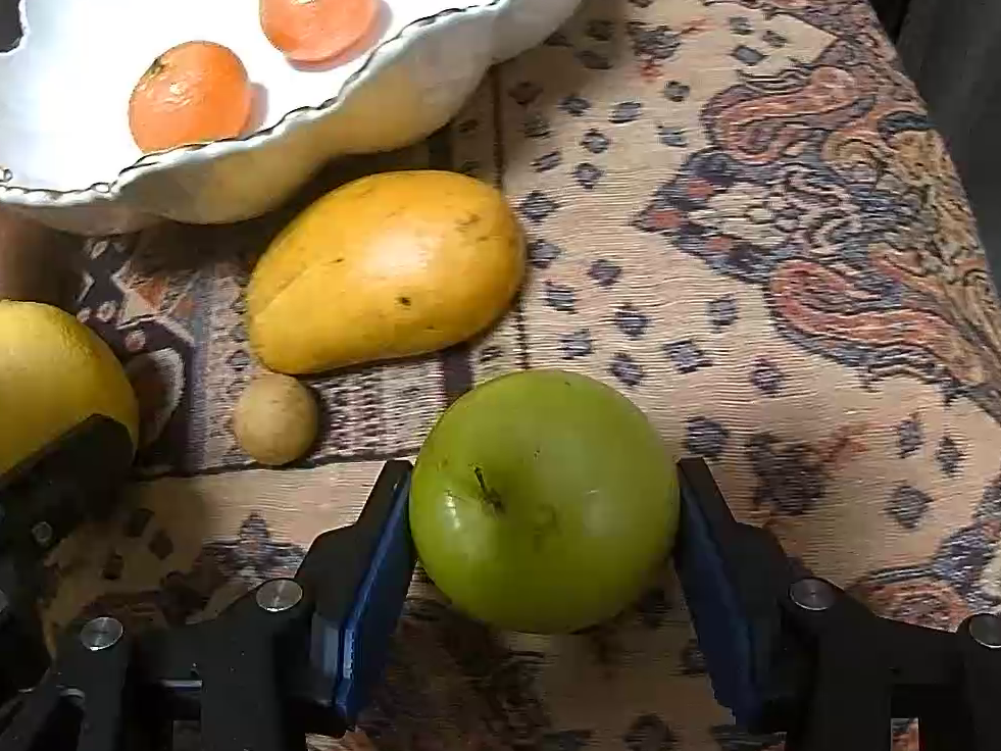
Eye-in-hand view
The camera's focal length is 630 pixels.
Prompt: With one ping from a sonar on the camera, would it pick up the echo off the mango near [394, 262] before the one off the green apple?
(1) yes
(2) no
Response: 2

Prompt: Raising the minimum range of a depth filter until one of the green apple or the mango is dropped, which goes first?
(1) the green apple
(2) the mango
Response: 1

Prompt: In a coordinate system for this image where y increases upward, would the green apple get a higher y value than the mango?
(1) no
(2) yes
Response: 1

